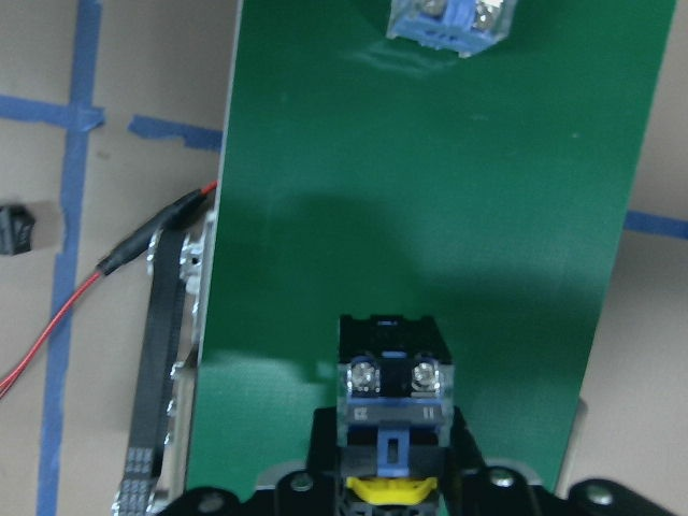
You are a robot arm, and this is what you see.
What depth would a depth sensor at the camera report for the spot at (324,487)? approximately 11.2 centimeters
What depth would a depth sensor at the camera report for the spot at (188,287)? approximately 19.8 centimeters
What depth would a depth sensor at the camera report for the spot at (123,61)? approximately 22.3 centimeters
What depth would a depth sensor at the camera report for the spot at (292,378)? approximately 18.3 centimeters
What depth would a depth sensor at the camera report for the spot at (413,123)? approximately 17.1 centimeters
